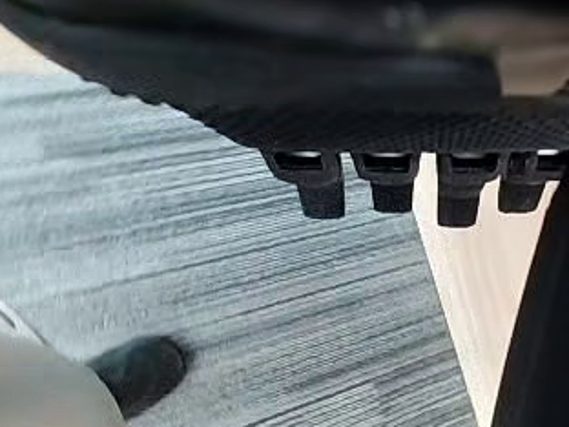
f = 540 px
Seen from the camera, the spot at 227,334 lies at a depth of 60 centimeters.
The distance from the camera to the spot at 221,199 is 63 centimeters.
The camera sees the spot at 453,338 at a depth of 64 centimeters.
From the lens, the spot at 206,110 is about 7 centimeters away.
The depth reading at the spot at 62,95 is 62 centimeters.
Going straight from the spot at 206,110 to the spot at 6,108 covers 60 centimeters.
